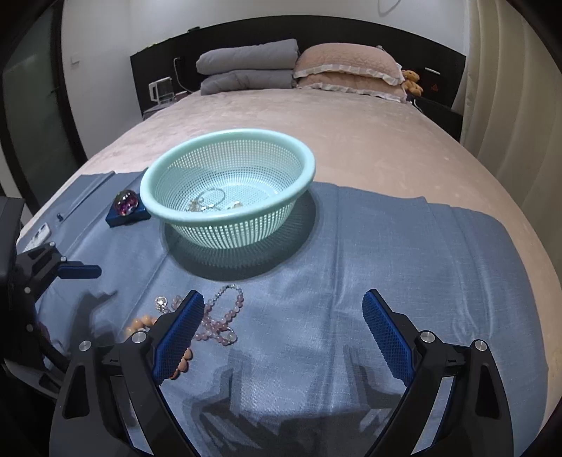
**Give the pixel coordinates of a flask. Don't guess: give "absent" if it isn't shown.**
absent

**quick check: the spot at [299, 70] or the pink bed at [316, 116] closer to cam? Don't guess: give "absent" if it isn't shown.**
The pink bed at [316, 116]

